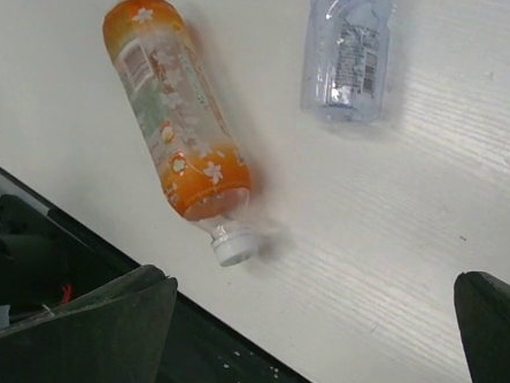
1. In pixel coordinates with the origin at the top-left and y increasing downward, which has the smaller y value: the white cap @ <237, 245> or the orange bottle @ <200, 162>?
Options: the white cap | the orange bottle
the orange bottle
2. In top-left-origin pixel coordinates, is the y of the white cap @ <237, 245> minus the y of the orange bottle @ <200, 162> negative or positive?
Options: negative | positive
positive
